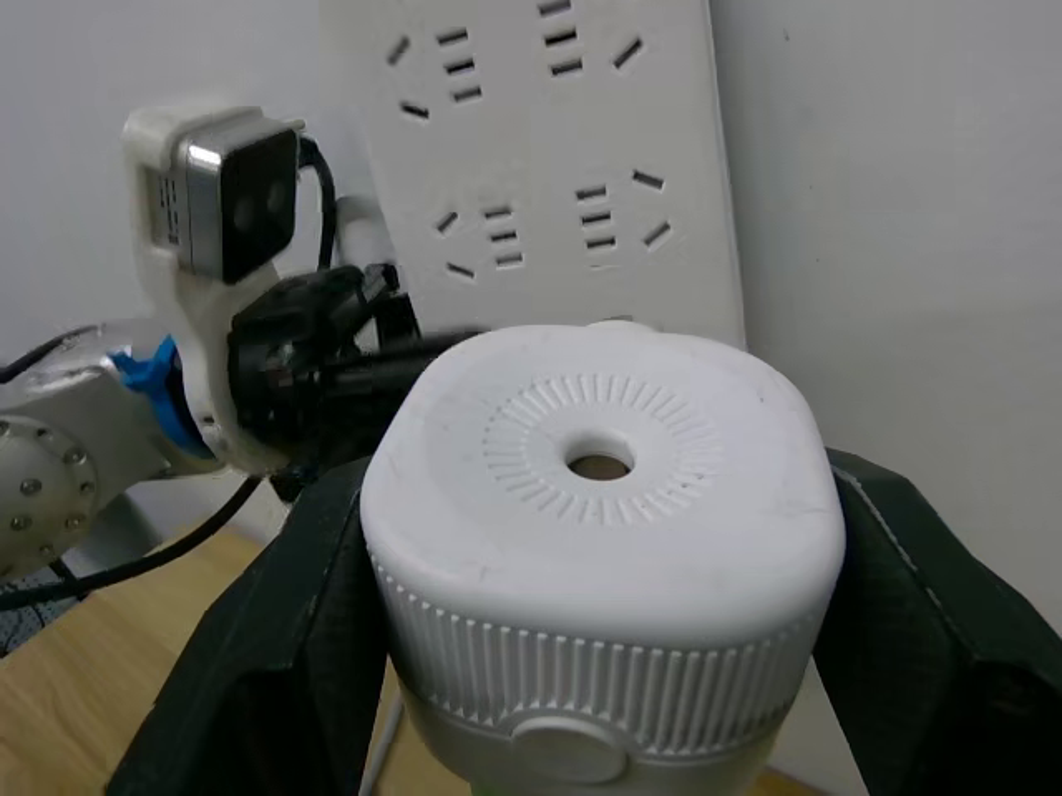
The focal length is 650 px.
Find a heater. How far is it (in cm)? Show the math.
Location: (599, 499)
Edge pixels: (370, 558), (842, 558)
Apparent size = 842 − 370 = 472 px
Physical size ≈ 4.9 cm
Depth = focal length × physical size / apparent size = 650 × 4.9 / 472 = 6.7 cm
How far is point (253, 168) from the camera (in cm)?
16.9
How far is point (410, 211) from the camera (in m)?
0.172
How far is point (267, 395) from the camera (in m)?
0.190
